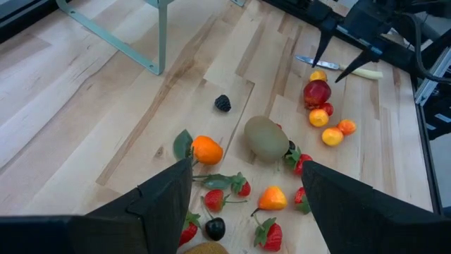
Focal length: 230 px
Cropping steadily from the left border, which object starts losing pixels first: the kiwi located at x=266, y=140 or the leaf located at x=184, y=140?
the leaf
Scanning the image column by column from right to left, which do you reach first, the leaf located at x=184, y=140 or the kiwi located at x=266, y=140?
the kiwi
